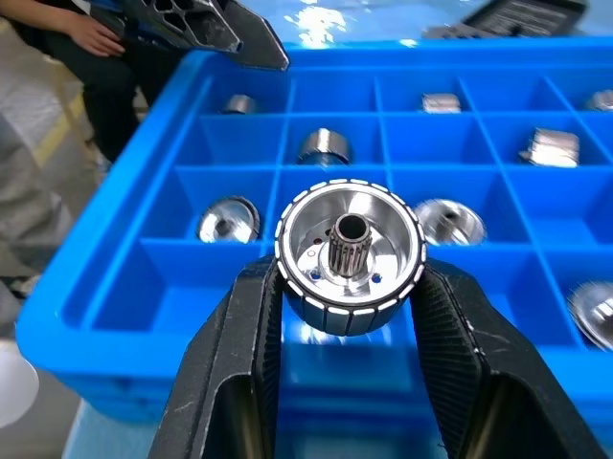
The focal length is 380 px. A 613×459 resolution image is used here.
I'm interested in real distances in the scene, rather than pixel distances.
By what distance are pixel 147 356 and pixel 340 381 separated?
5.2cm

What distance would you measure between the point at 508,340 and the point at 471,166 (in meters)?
0.128

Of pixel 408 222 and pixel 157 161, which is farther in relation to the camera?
pixel 157 161

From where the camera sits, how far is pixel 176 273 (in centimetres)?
15.8

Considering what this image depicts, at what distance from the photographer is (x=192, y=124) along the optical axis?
195 mm

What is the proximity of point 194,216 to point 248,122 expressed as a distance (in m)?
0.060

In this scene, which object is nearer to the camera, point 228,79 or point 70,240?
point 70,240

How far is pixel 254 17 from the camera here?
0.173 m

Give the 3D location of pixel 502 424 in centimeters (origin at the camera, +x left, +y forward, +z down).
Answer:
(-3.3, 6.0, 3.1)

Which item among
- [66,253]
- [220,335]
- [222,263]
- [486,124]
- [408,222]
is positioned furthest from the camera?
[486,124]

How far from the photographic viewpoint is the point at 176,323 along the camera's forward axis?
15.2 centimetres

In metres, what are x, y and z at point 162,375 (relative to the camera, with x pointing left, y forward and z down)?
(0.035, 0.095, 0.037)

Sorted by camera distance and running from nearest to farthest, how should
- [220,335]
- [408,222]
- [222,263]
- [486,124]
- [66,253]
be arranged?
[220,335], [408,222], [66,253], [222,263], [486,124]

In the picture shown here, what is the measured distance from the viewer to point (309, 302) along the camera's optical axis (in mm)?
82

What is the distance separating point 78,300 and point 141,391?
3.4cm

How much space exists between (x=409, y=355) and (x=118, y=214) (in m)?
0.110

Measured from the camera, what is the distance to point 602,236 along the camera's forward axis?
17.3 cm

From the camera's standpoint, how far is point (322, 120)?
0.203 meters

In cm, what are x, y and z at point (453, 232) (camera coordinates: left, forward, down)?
(-6.6, 16.1, 0.0)

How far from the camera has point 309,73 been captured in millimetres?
225

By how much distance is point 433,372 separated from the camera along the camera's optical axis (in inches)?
3.05

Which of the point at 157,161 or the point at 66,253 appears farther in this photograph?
the point at 157,161

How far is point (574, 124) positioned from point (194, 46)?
0.198m
